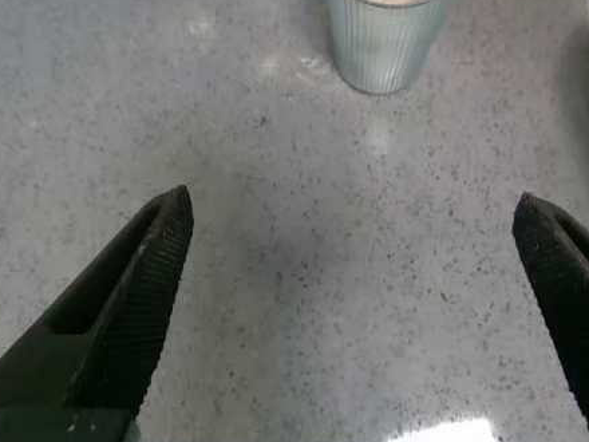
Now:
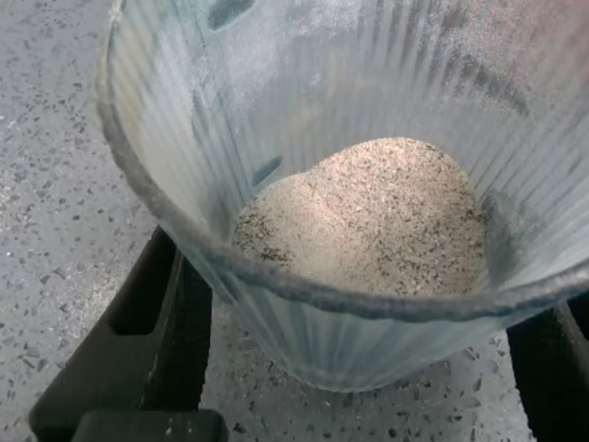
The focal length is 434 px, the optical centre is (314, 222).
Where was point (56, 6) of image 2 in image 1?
out of view
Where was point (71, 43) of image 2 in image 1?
out of view
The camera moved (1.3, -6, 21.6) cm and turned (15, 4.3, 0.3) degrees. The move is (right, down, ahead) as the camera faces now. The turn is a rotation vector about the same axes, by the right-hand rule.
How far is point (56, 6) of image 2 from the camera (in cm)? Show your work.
Same point in image 1: out of view, so can't triangulate
Depth ~ 23.5 cm
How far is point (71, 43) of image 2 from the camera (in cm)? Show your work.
Same point in image 1: out of view, so can't triangulate
Depth ~ 22.1 cm
